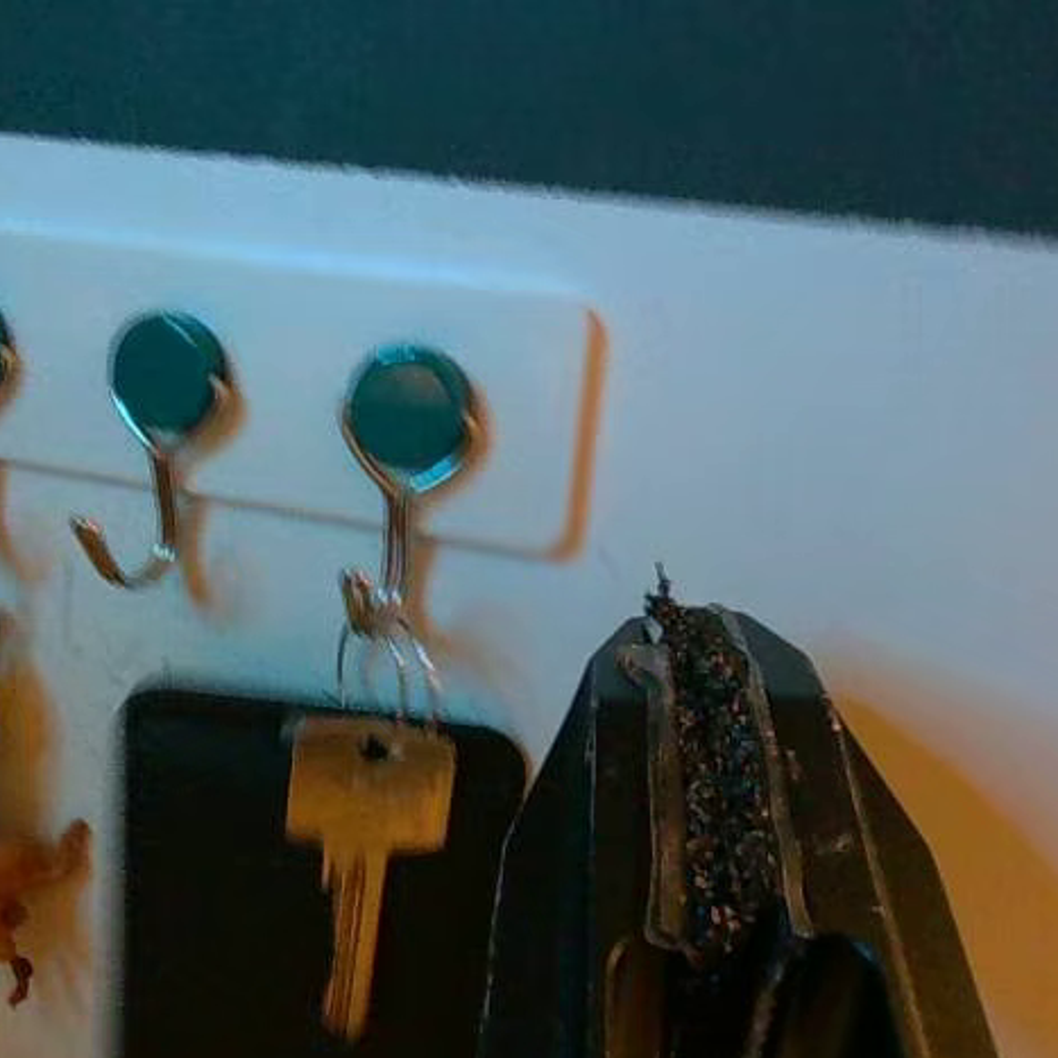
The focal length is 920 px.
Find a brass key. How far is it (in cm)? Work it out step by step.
Position in the image: (363, 839)
Opposite edges: (358, 1039), (375, 718)
Span in the image = sqrt((375 - 358)^2 + (1039 - 718)^2) = 321 px
Physical span: about 5.0 cm
Distance from the camera = focal length * physical span / span in the image = 920 * 5.0 / 321 = 14.3 cm
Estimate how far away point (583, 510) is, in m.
0.135
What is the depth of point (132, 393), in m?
0.145
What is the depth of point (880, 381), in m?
0.127
